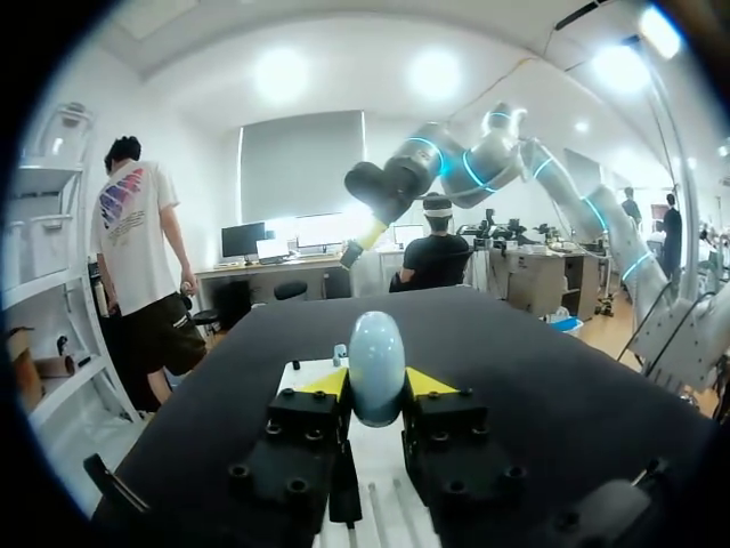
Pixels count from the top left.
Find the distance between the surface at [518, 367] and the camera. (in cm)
27.8

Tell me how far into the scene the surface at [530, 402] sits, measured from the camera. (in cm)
20.3

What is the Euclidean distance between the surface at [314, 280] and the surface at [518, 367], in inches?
86.7

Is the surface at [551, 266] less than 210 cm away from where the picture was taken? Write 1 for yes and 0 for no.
1

